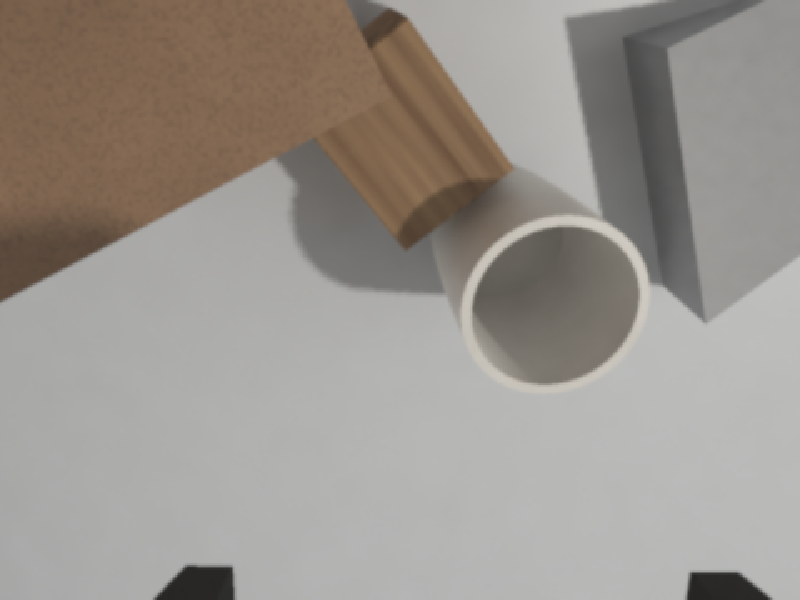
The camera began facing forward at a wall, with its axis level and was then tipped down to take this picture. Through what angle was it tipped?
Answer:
66°
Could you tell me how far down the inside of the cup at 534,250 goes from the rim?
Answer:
3 inches
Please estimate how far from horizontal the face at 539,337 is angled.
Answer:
88°
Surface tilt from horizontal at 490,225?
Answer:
89°
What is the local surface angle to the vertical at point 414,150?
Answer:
90°
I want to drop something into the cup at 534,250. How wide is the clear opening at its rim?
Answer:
2 inches
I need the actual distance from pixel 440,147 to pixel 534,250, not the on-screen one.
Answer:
3 inches
